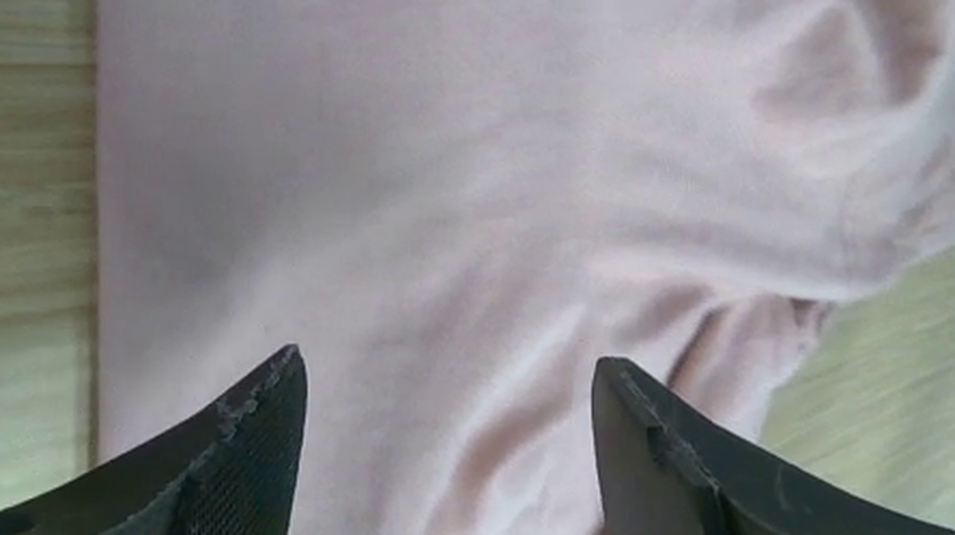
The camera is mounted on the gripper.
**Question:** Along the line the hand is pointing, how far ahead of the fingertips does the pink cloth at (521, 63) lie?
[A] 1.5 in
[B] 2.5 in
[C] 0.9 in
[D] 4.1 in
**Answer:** B

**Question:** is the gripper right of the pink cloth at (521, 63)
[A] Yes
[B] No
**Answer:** B

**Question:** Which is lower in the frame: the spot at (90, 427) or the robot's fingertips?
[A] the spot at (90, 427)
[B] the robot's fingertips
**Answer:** A

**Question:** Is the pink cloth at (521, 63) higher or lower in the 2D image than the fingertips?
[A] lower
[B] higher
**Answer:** B

